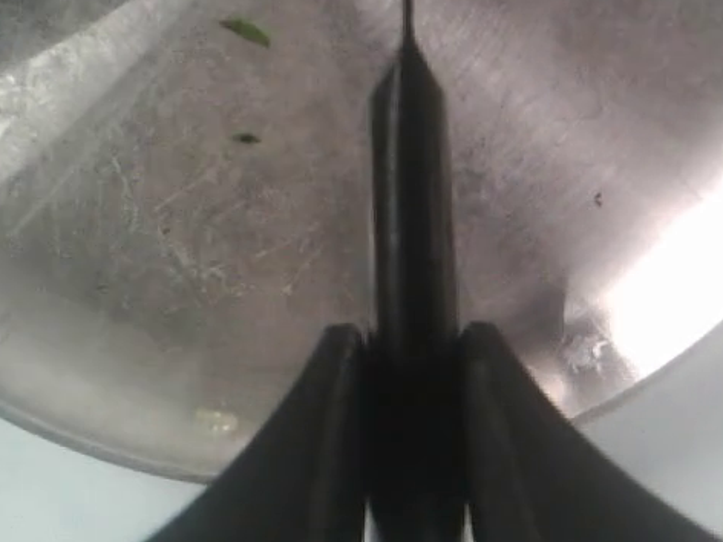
How far does the surface at x=97, y=478 lie from the point of view of this shot?
Answer:
around 8.3 inches
Estimate the distance from the camera to the surface at x=261, y=311.
Answer:
around 7.1 inches
How far away does the surface at x=516, y=421 sit from the point where this was shot?
Answer:
around 3.6 inches
how far away is the surface at x=512, y=305 from the camera in this shot
Answer:
around 7.2 inches
Tell me how far it is between the surface at x=261, y=311 and the surface at x=3, y=313.
Answer:
around 2.4 inches
How far does the surface at x=126, y=164 lie from the point of view of this shot?
Answer:
around 6.9 inches
How far from the camera would you say the surface at x=625, y=530 is?
Answer:
around 2.7 inches
